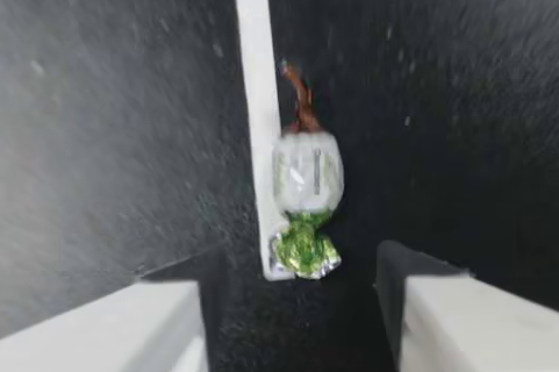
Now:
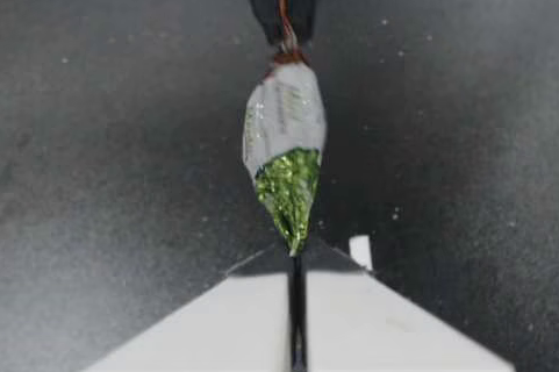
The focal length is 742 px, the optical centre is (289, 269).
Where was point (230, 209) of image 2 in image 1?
out of view
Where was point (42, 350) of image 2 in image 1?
out of view
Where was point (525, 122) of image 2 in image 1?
out of view
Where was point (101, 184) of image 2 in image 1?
out of view
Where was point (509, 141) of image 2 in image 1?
out of view
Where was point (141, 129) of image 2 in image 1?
out of view
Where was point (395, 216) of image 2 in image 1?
out of view
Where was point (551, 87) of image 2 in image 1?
out of view
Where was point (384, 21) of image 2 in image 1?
out of view
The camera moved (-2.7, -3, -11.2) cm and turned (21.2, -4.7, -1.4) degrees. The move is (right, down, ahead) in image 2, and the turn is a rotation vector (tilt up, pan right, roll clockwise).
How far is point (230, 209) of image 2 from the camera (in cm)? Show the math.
Match in image 1: out of view, so can't triangulate
Depth ≈ 38.1 cm
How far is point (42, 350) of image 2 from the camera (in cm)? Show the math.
Match in image 1: out of view, so can't triangulate
Depth ≈ 36.2 cm
